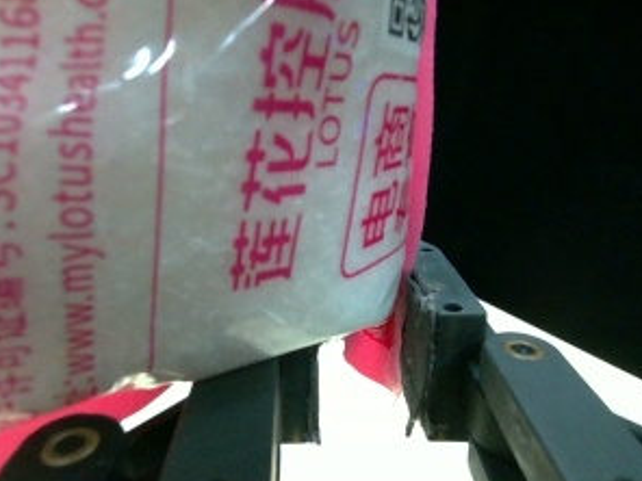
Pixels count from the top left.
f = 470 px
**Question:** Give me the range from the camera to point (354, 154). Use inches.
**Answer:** It's about 2.5 inches away.

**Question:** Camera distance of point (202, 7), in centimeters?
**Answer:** 4.8 centimeters.

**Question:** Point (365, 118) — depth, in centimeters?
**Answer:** Point (365, 118) sits about 6.1 centimeters away.

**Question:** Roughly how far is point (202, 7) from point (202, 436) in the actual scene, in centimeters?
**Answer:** About 4.8 centimeters apart.

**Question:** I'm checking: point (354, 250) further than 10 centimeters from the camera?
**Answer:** no

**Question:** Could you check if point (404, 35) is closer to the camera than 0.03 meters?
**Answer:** no

